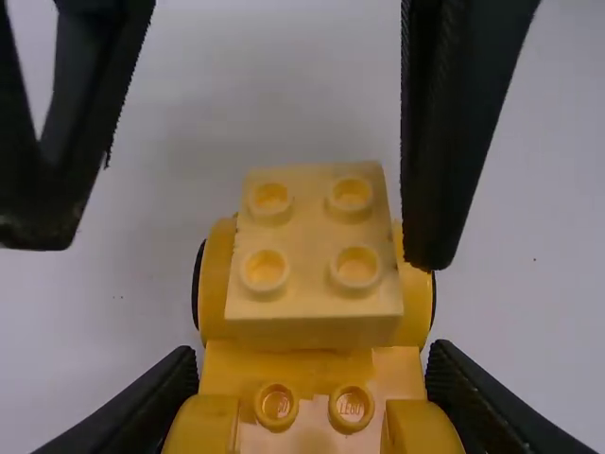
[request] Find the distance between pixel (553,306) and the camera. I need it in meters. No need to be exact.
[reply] 0.12 meters
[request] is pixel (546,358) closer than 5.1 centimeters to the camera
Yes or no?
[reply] no
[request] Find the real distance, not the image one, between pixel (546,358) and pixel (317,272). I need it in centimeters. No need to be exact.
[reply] 8 centimeters
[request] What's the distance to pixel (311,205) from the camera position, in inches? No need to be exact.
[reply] 3 inches
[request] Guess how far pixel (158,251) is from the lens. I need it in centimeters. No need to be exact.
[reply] 13 centimeters
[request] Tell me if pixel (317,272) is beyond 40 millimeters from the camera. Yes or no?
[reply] yes
